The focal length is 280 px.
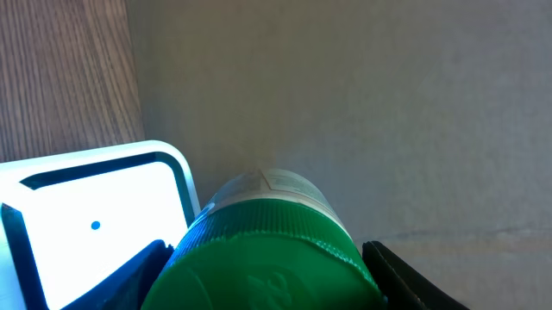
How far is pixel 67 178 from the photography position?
133mm

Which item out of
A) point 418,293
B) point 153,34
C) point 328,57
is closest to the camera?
point 418,293

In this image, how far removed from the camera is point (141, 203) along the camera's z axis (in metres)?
0.155

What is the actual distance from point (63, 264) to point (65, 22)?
197 millimetres

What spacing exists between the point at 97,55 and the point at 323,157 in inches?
8.41

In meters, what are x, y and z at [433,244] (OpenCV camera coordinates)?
(0.102, 0.058, 0.177)

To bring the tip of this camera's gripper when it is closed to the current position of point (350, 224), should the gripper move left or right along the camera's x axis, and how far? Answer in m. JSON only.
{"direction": "right", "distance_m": 0.055}

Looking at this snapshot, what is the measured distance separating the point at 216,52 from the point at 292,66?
0.079 metres

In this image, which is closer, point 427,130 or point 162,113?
point 427,130

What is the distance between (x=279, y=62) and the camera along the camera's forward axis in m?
0.231

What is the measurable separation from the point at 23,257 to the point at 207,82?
0.185 m

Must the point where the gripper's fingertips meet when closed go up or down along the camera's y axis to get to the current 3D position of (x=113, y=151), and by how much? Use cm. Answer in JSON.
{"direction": "up", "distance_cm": 3.6}

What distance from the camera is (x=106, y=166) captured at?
0.477ft

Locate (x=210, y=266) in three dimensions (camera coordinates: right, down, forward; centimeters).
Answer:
(-1.5, 2.6, 6.4)

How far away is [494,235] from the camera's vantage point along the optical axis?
16.4cm

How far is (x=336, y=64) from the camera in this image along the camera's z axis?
21.0 cm

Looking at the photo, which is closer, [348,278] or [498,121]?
[348,278]

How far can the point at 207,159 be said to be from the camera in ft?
0.830

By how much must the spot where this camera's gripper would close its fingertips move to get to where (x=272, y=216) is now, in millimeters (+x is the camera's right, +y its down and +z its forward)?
(0, -19, -23)

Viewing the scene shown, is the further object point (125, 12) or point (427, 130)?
point (125, 12)

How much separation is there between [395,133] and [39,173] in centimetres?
20.1

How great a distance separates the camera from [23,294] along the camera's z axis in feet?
0.376

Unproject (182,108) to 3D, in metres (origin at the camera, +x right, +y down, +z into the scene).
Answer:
(-0.088, -0.043, 0.269)

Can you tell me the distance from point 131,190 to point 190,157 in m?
0.109

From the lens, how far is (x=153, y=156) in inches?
6.44

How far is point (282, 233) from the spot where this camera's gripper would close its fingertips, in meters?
0.036

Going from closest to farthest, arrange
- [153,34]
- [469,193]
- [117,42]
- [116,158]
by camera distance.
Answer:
[116,158]
[469,193]
[117,42]
[153,34]
